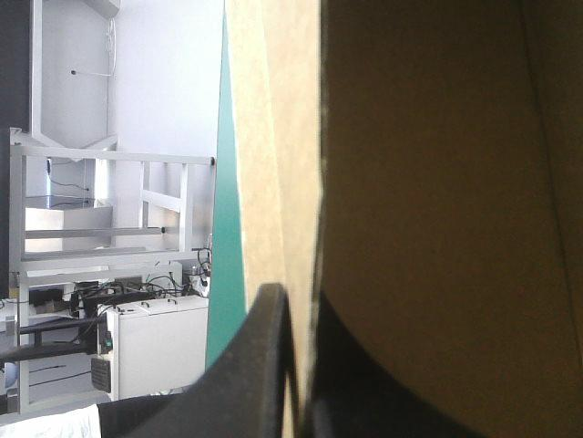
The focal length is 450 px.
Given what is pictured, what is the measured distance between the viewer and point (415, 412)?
2.49 inches

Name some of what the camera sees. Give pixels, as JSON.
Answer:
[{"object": "box", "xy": [438, 182]}]

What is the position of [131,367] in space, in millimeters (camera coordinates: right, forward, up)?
(-695, 2024, -761)

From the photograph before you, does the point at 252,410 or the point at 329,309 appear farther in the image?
the point at 329,309

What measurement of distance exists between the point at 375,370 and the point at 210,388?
27 mm

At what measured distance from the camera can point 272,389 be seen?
0.071 meters

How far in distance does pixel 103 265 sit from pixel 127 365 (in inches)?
28.07

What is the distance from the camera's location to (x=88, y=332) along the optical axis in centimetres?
219.9

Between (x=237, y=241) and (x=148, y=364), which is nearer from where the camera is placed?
(x=237, y=241)

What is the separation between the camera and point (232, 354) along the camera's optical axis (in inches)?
3.24

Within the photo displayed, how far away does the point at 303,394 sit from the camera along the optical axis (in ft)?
0.266

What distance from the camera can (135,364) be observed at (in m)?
2.034

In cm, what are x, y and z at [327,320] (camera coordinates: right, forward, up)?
(0.8, 9.4, -2.6)

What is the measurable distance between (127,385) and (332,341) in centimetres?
220.1

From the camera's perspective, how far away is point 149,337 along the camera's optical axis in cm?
208.6

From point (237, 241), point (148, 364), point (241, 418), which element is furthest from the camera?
point (148, 364)

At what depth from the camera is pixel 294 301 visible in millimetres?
91
